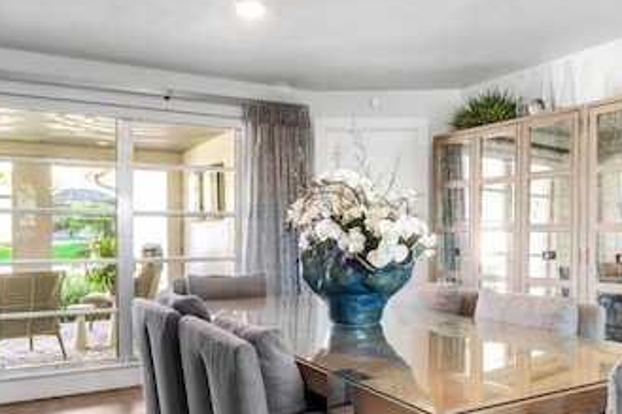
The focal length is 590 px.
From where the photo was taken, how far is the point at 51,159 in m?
4.54

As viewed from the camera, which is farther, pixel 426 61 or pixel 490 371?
pixel 426 61

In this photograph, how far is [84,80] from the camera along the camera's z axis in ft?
14.6

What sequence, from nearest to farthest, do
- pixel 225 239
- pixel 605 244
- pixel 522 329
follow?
pixel 522 329
pixel 605 244
pixel 225 239

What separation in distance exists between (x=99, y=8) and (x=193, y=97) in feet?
4.50

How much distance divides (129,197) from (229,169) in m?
0.86

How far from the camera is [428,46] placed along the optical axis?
410 centimetres

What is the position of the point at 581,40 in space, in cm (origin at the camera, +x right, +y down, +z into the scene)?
(180, -109, 394)

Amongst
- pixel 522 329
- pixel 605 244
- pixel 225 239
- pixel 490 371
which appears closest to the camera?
pixel 490 371

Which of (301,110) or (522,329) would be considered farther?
(301,110)

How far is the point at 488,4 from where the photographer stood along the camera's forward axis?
3368mm

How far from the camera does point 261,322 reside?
248 cm

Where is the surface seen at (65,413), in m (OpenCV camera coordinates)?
(-1.62, 1.37, 3.90)

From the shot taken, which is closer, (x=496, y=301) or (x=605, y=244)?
(x=496, y=301)

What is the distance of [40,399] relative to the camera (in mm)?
4242

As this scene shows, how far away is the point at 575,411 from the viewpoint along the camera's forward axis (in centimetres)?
132

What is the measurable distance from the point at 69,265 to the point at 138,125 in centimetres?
120

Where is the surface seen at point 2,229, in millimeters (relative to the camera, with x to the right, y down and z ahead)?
(-2205, 179, 4373)

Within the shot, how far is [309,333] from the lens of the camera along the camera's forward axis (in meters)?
2.15

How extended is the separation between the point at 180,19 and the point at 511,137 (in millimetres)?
2395

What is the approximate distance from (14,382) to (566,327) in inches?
149

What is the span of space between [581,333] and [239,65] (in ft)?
10.7

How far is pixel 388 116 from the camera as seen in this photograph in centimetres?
532
